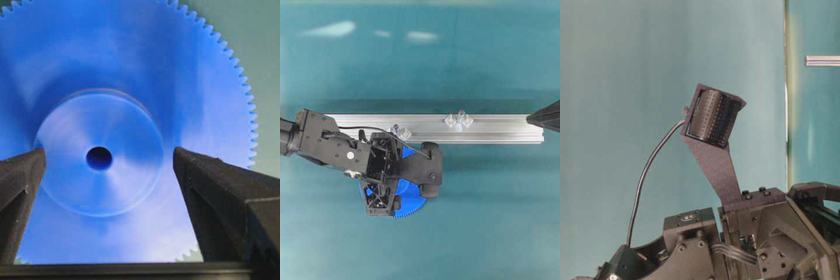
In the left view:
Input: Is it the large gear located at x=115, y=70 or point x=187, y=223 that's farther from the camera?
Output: Point x=187, y=223.
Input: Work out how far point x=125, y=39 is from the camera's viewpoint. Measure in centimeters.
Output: 16.7 centimeters.
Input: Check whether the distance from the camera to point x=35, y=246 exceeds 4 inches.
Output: Yes.
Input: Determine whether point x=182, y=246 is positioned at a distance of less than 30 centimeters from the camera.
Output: Yes.
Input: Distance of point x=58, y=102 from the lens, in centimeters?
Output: 16.8 centimeters.
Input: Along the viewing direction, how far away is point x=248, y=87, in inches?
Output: 7.1 inches.
